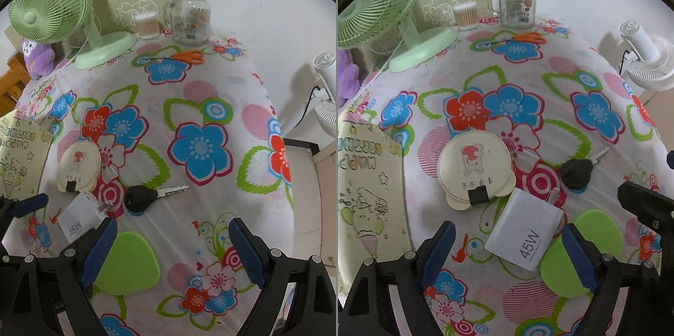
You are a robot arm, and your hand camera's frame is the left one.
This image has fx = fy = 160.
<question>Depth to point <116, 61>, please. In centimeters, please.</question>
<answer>Approximately 28.5 centimeters</answer>
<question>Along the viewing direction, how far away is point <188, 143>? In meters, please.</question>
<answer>Approximately 0.197 meters</answer>
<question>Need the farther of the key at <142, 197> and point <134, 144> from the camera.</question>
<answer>Point <134, 144></answer>
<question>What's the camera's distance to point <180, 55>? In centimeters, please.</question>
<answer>Approximately 26.7 centimeters</answer>
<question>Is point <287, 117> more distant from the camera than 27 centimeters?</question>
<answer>Yes</answer>
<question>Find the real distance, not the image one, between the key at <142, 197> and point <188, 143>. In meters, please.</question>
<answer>Approximately 0.086 meters</answer>
